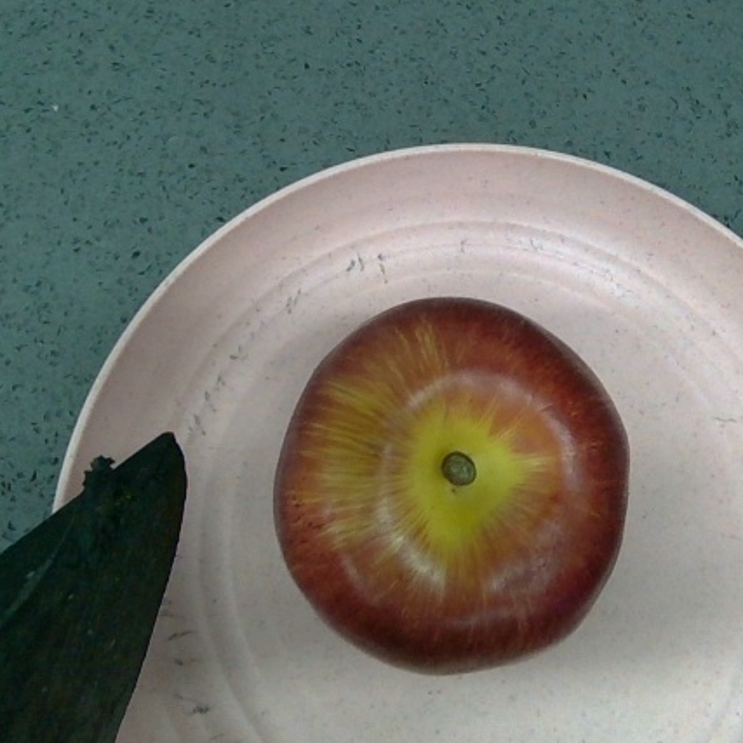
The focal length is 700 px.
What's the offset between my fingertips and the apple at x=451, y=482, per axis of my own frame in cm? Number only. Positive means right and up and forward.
[-0.1, -2.4, +2.2]
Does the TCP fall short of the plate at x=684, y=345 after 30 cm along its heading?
No.
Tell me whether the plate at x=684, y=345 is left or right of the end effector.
right
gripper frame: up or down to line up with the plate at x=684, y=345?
down
